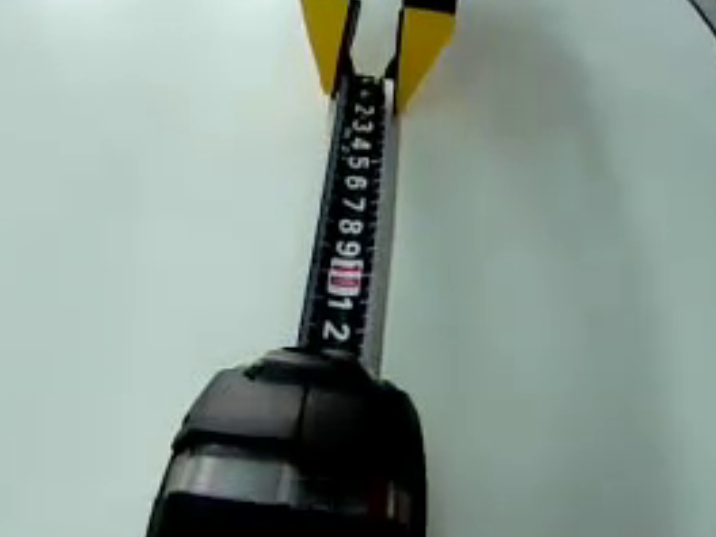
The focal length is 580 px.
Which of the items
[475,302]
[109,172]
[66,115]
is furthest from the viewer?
[66,115]

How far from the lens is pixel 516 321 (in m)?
0.19

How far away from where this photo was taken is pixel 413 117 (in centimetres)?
24.6

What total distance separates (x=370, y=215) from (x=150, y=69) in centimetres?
14.4

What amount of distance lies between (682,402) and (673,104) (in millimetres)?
180

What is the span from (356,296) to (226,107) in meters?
0.12

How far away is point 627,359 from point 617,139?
0.385ft

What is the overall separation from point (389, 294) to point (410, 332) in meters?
0.02

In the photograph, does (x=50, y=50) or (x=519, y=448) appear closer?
(x=519, y=448)

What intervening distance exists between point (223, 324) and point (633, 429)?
14.2cm

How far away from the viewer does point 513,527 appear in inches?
6.00

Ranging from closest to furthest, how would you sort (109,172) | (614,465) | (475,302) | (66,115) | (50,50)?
(614,465), (475,302), (109,172), (66,115), (50,50)

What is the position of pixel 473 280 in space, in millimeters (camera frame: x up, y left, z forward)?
(-4, -41, 200)

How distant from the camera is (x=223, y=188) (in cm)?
21.6

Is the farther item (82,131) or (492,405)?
(82,131)

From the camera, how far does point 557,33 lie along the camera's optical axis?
0.994 feet

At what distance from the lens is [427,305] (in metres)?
0.19

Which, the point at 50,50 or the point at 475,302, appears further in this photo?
the point at 50,50

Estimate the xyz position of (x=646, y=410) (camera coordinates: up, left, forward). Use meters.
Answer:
(-0.046, -0.101, 0.176)

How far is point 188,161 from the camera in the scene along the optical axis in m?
0.22

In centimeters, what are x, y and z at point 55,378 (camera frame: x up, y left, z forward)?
(-3.5, 9.8, 16.7)

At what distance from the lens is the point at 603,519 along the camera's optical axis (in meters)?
0.15

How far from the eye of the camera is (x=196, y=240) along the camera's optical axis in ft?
0.66
